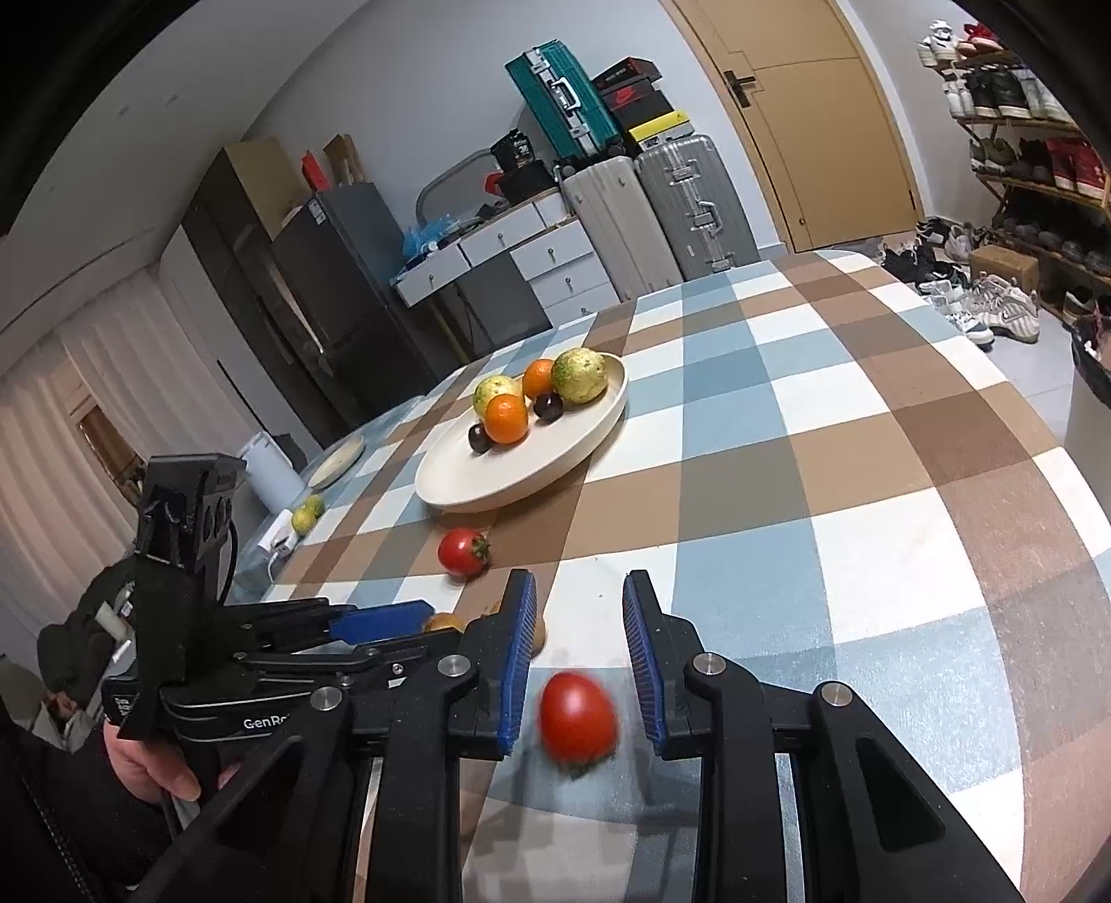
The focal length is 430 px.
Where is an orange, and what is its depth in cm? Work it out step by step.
Location: (507, 418)
Edges: (506, 394), (506, 443)
Size in the image = 443 − 394 = 49 px
Real size ≈ 4.0 cm
Depth = focal length × real size ÷ size in the image = 430 × 4.0 ÷ 49 = 35.1 cm
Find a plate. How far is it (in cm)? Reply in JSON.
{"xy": [457, 478], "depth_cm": 36.2}
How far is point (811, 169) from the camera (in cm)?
147.5
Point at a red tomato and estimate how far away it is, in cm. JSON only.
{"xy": [576, 710], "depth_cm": 12.3}
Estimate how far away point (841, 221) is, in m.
1.608
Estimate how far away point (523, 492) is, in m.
0.268
